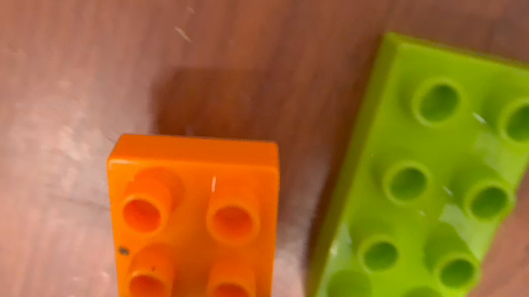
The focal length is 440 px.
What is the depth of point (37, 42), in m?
0.10
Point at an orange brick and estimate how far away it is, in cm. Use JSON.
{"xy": [194, 192], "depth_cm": 8.5}
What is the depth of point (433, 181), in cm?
8.6
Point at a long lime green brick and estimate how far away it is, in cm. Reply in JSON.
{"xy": [457, 112], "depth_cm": 8.2}
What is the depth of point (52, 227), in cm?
11.1
